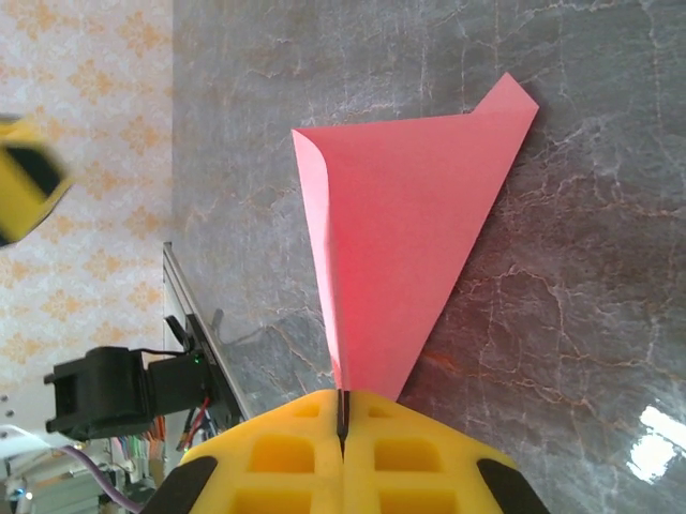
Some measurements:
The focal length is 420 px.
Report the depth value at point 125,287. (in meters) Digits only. 0.716
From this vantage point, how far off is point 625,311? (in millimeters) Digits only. 110
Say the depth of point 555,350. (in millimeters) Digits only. 127
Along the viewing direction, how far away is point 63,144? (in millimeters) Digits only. 591
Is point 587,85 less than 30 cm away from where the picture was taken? Yes.
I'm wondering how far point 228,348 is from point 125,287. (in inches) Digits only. 15.3
